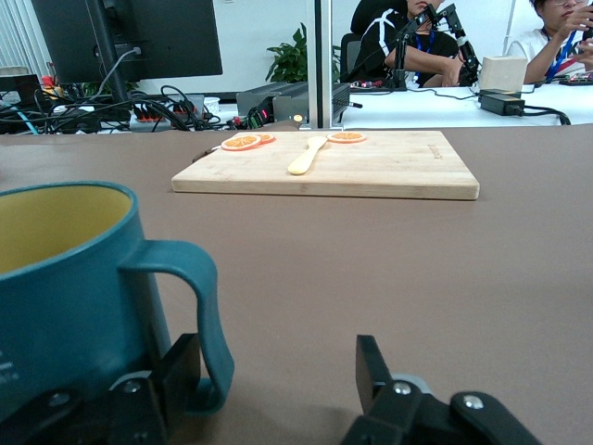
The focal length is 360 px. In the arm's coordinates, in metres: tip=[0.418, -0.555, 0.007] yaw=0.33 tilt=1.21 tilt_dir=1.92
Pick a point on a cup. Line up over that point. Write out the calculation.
Cup: pixel (83, 324)
Going straight down, the gripper lands at: (279, 387)
Gap right in the picture ≈ -0.052 m
Gap up in the picture ≈ -0.036 m, ignoring height (the point only appears above the landing spot because of the viewpoint)
Picture right, in the arm's axes = (cos(yaw), sin(yaw)) = (cos(0.33), sin(0.33)) = (0.946, 0.324)
Picture up, in the arm's axes = (-sin(yaw), cos(yaw)) = (-0.324, 0.946)
Move = gap right * picture right + gap up * picture up = -0.052 * (0.946, 0.324) + (-0.036) * (-0.324, 0.946) = (-0.038, -0.051) m
New position = tip + move = (0.418, -0.555) + (-0.038, -0.051) = (0.380, -0.606) m
Distance to move = sqrt((-0.038)^2 + (-0.051)^2) = 0.064 m
Lined up before the move (within 0.02 m)? 0.064 >= 0.02, so no
